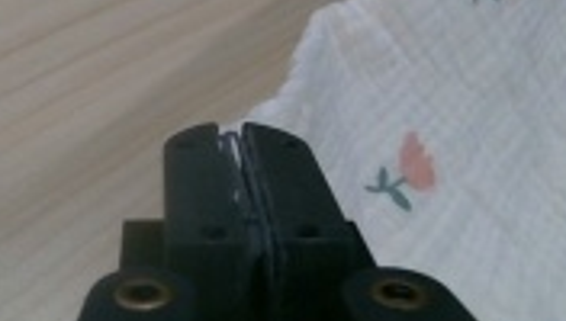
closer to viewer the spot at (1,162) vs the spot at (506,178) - The spot at (1,162).
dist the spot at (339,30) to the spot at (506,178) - 8 cm.
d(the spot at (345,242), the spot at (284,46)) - 20 cm.
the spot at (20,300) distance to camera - 16 cm.
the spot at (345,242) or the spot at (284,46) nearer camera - The spot at (345,242).
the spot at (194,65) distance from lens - 24 cm.
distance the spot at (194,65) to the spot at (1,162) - 8 cm.
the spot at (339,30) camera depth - 20 cm.
